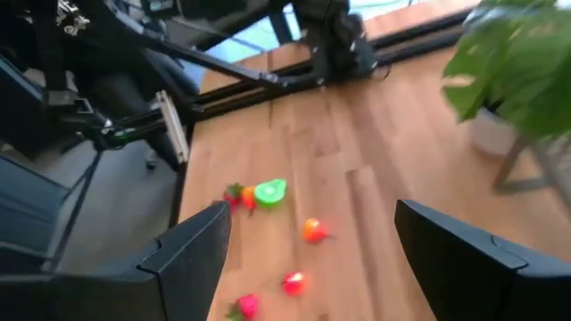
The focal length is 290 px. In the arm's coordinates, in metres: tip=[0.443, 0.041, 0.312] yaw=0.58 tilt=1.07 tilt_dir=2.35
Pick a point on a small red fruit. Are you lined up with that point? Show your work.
Small red fruit: at (294, 280)
Spot straight below the gripper: below the image
Error right in the image ≈ -0.110 m
Error up in the image ≈ 0.062 m
Image right, in the arm's axes = (cos(yaw), sin(yaw)) = (cos(0.58), sin(0.58)) = (0.836, 0.548)
Image up, in the arm's axes = (-sin(yaw), cos(yaw)) = (-0.548, 0.836)
Move = error right · image right + error up · image up = -0.110 · (0.836, 0.548) + 0.062 · (-0.548, 0.836) = (-0.126, -0.008) m
Target = tip + move = (0.443, 0.041) + (-0.126, -0.008) = (0.317, 0.033) m
Distance to move = √((-0.126)² + (-0.008)²) = 0.126 m
Lined up (within 0.02 m)? 0.126 ≥ 0.02, so no
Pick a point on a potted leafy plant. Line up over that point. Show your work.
Potted leafy plant: at (506, 89)
Spot straight below the gripper: below the image
Error right in the image ≈ 0.154 m
Error up in the image ≈ 0.163 m
Image right, in the arm's axes = (cos(yaw), sin(yaw)) = (cos(0.58), sin(0.58)) = (0.836, 0.548)
Image up, in the arm's axes = (-sin(yaw), cos(yaw)) = (-0.548, 0.836)
Move = error right · image right + error up · image up = 0.154 · (0.836, 0.548) + 0.163 · (-0.548, 0.836) = (0.039, 0.221) m
Target = tip + move = (0.443, 0.041) + (0.039, 0.221) = (0.482, 0.262) m
Distance to move = √(0.039² + 0.221²) = 0.224 m
Lined up before the move (within 0.02 m)? 0.224 ≥ 0.02, so no
